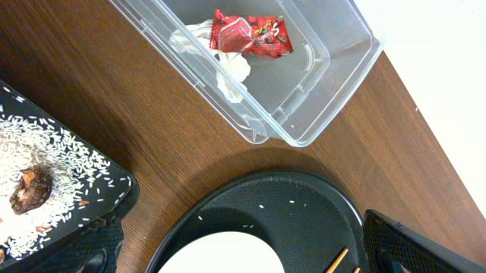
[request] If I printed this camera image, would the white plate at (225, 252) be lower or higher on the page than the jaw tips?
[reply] Lower
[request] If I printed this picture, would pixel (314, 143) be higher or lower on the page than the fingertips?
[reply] Higher
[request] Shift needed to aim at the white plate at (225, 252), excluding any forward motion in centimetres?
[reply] Left by 2.4 cm; down by 20.5 cm
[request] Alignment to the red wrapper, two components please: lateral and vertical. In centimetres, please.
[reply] Right by 0.9 cm; up by 5.2 cm
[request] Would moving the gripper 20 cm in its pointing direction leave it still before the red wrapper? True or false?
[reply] True
